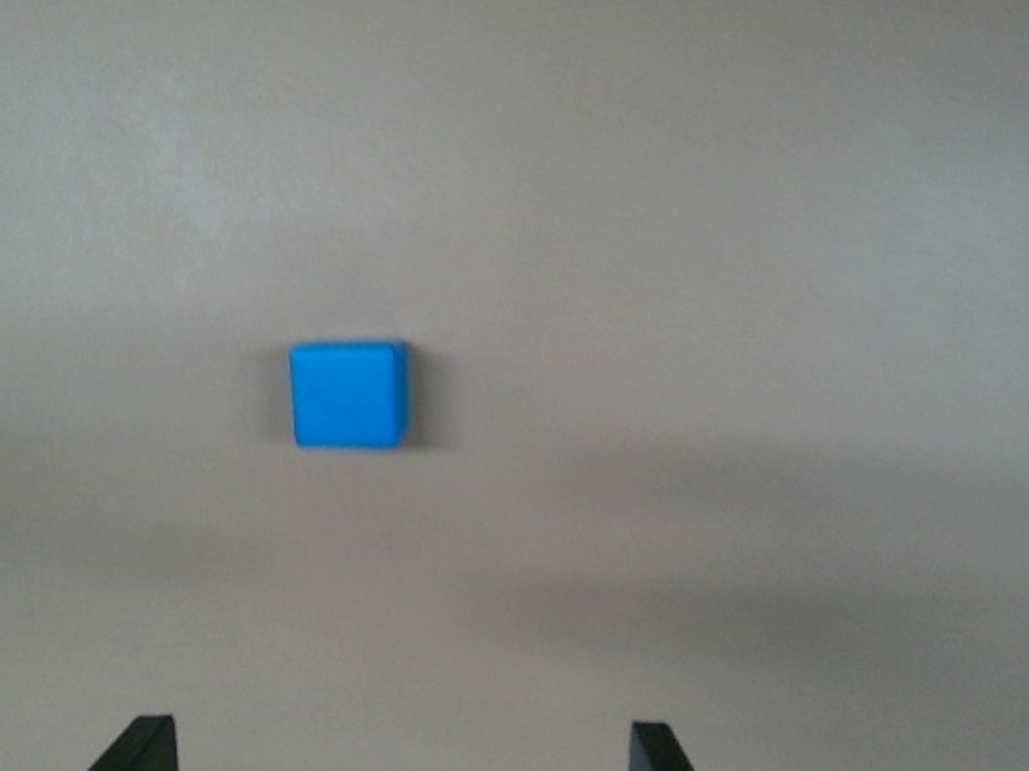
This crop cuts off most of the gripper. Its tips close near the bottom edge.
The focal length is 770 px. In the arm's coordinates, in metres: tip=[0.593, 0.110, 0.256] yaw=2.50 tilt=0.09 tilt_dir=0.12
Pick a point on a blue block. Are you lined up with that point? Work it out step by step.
Blue block: pixel (348, 382)
Going straight down, the gripper lands at: (467, 485)
Error right in the picture: about -0.054 m
Error up in the picture: about 0.061 m
Picture right, in the arm's axes = (cos(yaw), sin(yaw)) = (cos(2.50), sin(2.50)) = (-0.801, 0.598)
Picture up, in the arm's axes = (-sin(yaw), cos(yaw)) = (-0.598, -0.801)
Move = error right * picture right + error up * picture up = -0.054 * (-0.801, 0.598) + 0.061 * (-0.598, -0.801) = (0.007, -0.081) m
New position = tip + move = (0.593, 0.110) + (0.007, -0.081) = (0.600, 0.029) m
Distance to move = sqrt(0.007^2 + (-0.081)^2) = 0.081 m
Lined up (within 0.02 m)? 0.081 >= 0.02, so no
